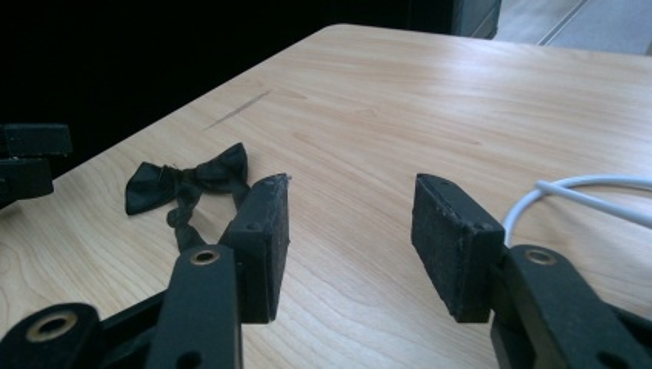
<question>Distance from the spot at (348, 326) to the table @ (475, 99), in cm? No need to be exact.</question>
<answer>Approximately 22 centimeters.</answer>
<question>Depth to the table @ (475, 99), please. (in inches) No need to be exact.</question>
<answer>Approximately 11 inches.</answer>
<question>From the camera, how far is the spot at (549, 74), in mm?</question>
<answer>Approximately 297 millimeters.</answer>
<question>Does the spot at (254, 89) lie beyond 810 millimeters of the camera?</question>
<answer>No.</answer>
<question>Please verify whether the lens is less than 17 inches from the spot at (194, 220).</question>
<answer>Yes.</answer>
